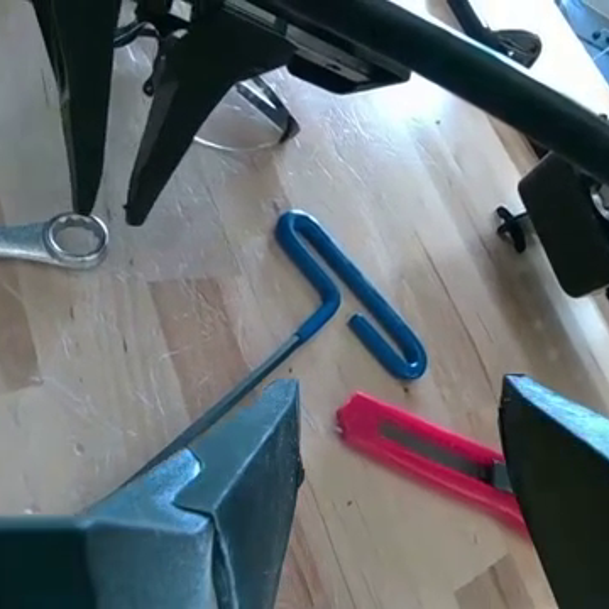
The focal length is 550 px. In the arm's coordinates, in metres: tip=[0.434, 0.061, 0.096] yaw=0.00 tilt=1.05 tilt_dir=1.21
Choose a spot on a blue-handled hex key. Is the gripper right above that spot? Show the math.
Blue-handled hex key: pixel (386, 351)
Spot straight below the gripper: (211, 512)
Error right in the image ≈ 0.075 m
Error up in the image ≈ 0.086 m
Image right, in the arm's axes = (cos(yaw), sin(yaw)) = (cos(0.00), sin(0.00)) = (1.000, 0.000)
Image up, in the arm's axes = (-sin(yaw), cos(yaw)) = (0.000, 1.000)
Move = error right * image right + error up * image up = 0.075 * (1.000, 0.000) + 0.086 * (0.000, 1.000) = (0.075, 0.086) m
New position = tip + move = (0.434, 0.061) + (0.075, 0.086) = (0.509, 0.147) m
Distance to move = sqrt(0.075^2 + 0.086^2) = 0.114 m
Lined up (within 0.02 m)? 0.114 >= 0.02, so no
